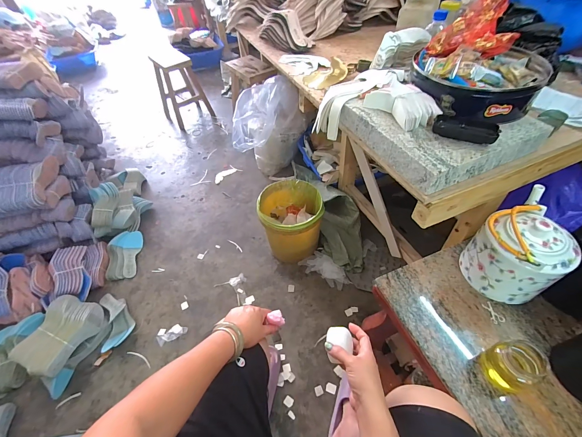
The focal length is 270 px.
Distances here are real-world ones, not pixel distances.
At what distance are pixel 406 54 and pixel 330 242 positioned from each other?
0.741 m

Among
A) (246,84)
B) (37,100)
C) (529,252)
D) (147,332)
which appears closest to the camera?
(529,252)

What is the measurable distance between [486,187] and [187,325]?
3.586 ft

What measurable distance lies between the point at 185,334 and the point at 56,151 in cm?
101.8

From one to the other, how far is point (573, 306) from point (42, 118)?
6.397 feet

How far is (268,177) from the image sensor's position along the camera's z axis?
5.449 ft

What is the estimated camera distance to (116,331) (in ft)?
3.468

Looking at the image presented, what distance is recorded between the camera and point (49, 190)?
116.8 cm

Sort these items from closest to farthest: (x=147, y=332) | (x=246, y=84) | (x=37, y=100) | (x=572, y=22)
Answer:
(x=572, y=22), (x=147, y=332), (x=37, y=100), (x=246, y=84)

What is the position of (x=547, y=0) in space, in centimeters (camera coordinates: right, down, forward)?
(73.6, -62.5, 77.3)

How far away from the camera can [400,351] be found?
84.6 cm

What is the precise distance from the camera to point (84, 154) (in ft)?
4.928

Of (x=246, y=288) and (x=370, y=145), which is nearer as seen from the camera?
(x=370, y=145)

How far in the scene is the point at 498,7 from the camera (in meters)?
0.540

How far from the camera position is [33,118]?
1134 mm

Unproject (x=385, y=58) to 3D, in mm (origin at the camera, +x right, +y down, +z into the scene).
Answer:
(261, -441, 744)

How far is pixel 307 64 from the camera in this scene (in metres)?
0.938

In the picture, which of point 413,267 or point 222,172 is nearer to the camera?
point 413,267

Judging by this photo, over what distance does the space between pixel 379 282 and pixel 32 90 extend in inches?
66.73

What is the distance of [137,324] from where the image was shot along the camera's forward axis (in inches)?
42.97

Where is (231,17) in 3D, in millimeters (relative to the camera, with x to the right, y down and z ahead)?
(-302, -1013, 1358)

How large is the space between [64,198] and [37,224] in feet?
0.495
